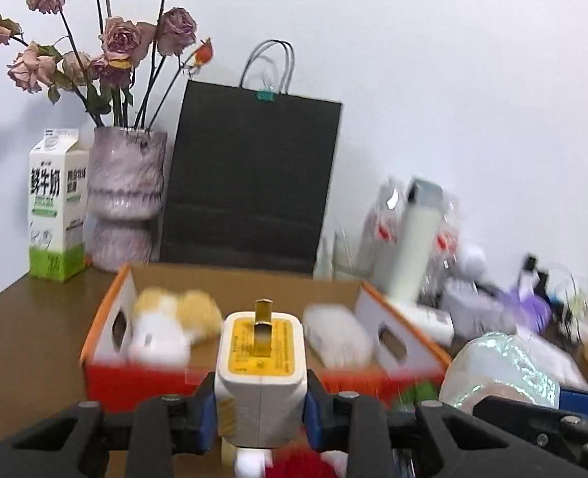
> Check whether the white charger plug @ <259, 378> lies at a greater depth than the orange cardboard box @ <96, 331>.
No
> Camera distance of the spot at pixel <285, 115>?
58.9 cm or so.
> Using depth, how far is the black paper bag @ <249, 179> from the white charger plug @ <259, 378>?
Just about 50.4 cm.
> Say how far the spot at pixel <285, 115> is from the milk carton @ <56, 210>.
My estimate is 38.3 cm.
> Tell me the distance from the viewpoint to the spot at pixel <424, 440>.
About 7.8 cm from the camera.
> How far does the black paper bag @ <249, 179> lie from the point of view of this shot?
I'd estimate 60.0 cm.
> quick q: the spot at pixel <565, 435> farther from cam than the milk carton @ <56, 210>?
No
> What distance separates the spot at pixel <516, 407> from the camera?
Roughly 12.5 cm from the viewpoint.
